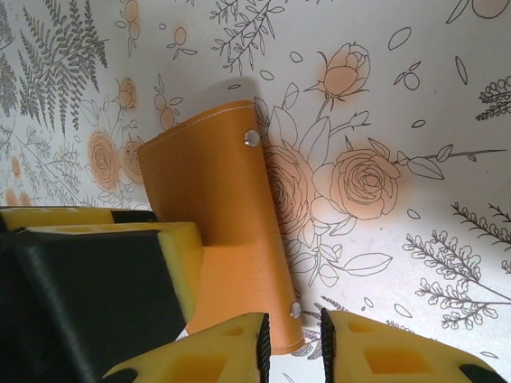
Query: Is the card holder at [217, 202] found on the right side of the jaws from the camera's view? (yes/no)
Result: no
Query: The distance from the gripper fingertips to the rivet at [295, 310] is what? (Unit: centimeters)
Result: 5.8
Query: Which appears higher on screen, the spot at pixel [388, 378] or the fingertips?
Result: the fingertips
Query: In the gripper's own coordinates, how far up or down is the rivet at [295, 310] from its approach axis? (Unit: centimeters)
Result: down 3.7
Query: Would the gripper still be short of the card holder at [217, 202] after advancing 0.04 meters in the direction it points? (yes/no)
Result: yes
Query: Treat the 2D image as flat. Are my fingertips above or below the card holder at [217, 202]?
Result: below
